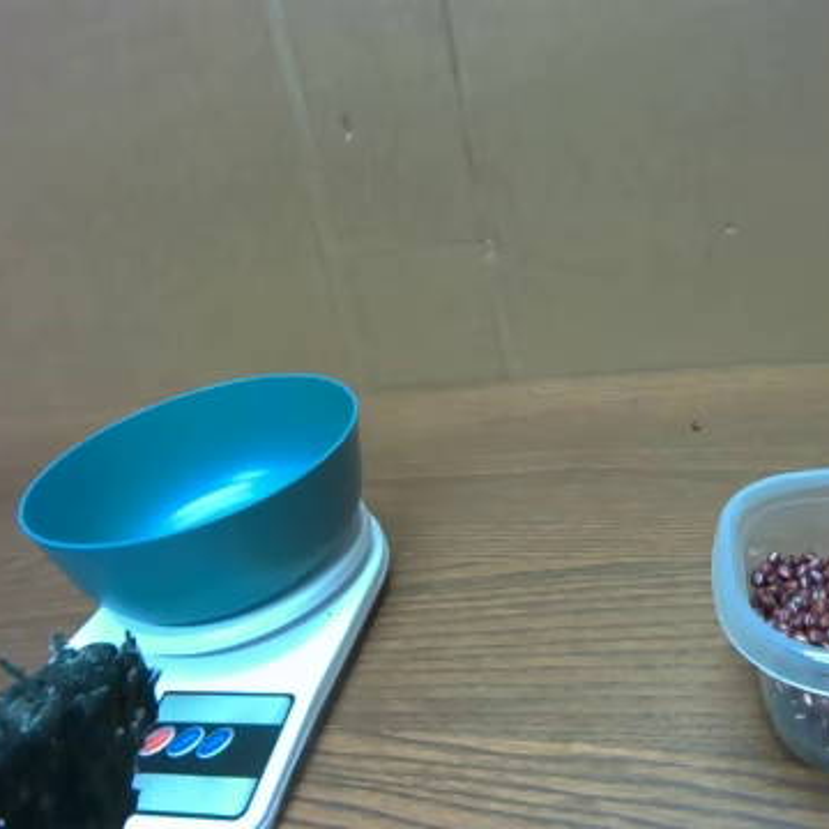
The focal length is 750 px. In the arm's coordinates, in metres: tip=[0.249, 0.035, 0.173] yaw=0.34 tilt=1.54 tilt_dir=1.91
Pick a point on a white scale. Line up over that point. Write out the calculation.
White scale: pixel (217, 738)
Spot straight below the gripper: below the picture
Error right in the picture ≈ -0.155 m
Error up in the picture ≈ 0.149 m
Picture right, in the arm's axes = (cos(yaw), sin(yaw)) = (cos(0.34), sin(0.34)) = (0.943, 0.333)
Picture up, in the arm's axes = (-sin(yaw), cos(yaw)) = (-0.333, 0.943)
Move = error right * picture right + error up * picture up = -0.155 * (0.943, 0.333) + 0.149 * (-0.333, 0.943) = (-0.196, 0.089) m
Target = tip + move = (0.249, 0.035) + (-0.196, 0.089) = (0.053, 0.124) m
Length of the move = sqrt((-0.196)^2 + 0.089^2) = 0.215 m
Lined up to begin with (within 0.02 m)? 0.215 >= 0.02, so no
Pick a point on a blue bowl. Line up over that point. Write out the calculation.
Blue bowl: pixel (196, 498)
Spot straight below the gripper: below the picture
Error right in the picture ≈ -0.218 m
Error up in the picture ≈ 0.303 m
Picture right, in the arm's axes = (cos(yaw), sin(yaw)) = (cos(0.34), sin(0.34)) = (0.943, 0.333)
Picture up, in the arm's axes = (-sin(yaw), cos(yaw)) = (-0.333, 0.943)
Move = error right * picture right + error up * picture up = -0.218 * (0.943, 0.333) + 0.303 * (-0.333, 0.943) = (-0.306, 0.213) m
Target = tip + move = (0.249, 0.035) + (-0.306, 0.213) = (-0.057, 0.248) m
Length of the move = sqrt((-0.306)^2 + 0.213^2) = 0.373 m
Lined up to begin with (within 0.02 m)? 0.373 >= 0.02, so no
